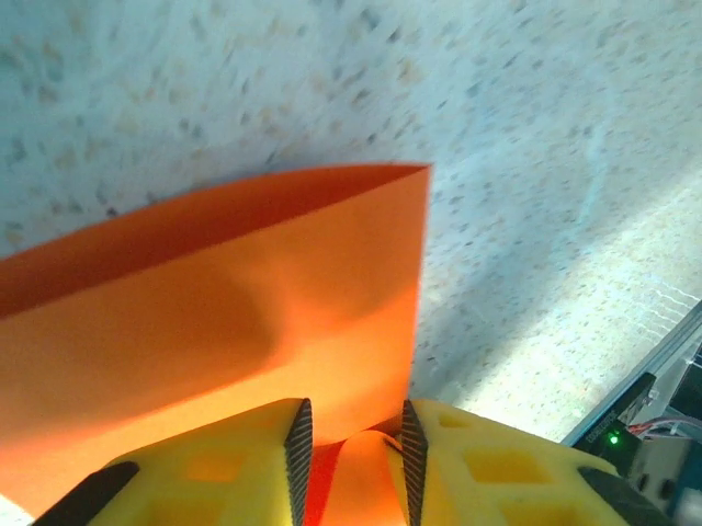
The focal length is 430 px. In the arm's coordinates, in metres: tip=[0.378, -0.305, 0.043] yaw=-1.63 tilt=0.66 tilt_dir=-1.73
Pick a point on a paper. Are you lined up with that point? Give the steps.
Paper: at (275, 297)
Going straight down, the gripper lands at: (295, 353)
Gap right in the picture ~ -0.003 m
Gap up in the picture ~ 0.020 m
Picture right, in the arm's axes = (cos(yaw), sin(yaw)) = (cos(-1.63), sin(-1.63)) = (-0.059, -0.998)
Picture up, in the arm's axes = (-sin(yaw), cos(yaw)) = (0.998, -0.059)
Move = gap right * picture right + gap up * picture up = -0.003 * (-0.059, -0.998) + 0.020 * (0.998, -0.059) = (0.020, 0.002) m
Goal = tip + move = (0.378, -0.305) + (0.020, 0.002) = (0.398, -0.303) m
Distance to move = sqrt(0.020**2 + 0.002**2) = 0.02010 m
Lined up (within 0.02 m)? 0.02010 >= 0.02, so no
